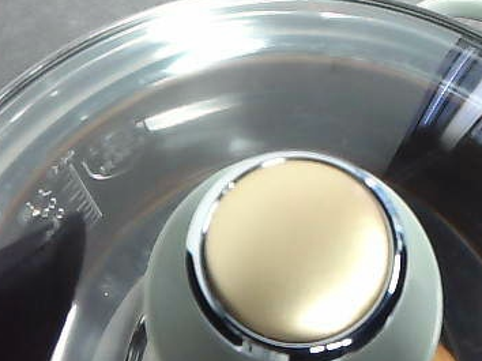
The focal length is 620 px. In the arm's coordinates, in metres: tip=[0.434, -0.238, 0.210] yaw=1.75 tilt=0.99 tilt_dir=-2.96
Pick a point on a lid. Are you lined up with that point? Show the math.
Lid: at (199, 83)
Going straight down, the gripper lands at: (295, 229)
Gap right in the image ~ -0.036 m
Gap up in the image ~ 0.087 m
Image right, in the arm's axes = (cos(yaw), sin(yaw)) = (cos(1.75), sin(1.75)) = (-0.178, 0.984)
Image up, in the arm's axes = (-sin(yaw), cos(yaw)) = (-0.984, -0.178)
Move = gap right * image right + gap up * image up = -0.036 * (-0.178, 0.984) + 0.087 * (-0.984, -0.178) = (-0.079, -0.051) m
New position = tip + move = (0.434, -0.238) + (-0.079, -0.051) = (0.355, -0.289) m
Distance to move = sqrt((-0.079)**2 + (-0.051)**2) = 0.094 m
Lined up (within 0.02 m)? 0.094 >= 0.02, so no
